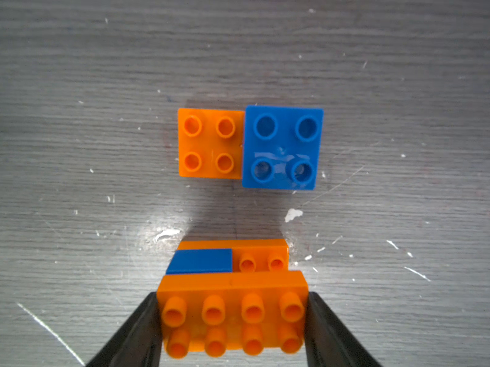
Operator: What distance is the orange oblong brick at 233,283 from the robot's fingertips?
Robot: ~1.6 cm.
